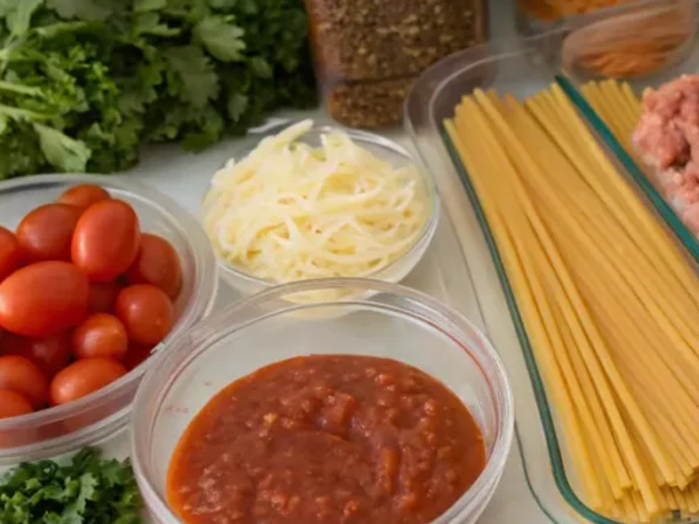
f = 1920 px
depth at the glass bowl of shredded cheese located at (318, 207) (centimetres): 78.2
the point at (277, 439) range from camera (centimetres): 70.2
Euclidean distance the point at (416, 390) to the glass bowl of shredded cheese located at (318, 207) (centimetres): 10.0
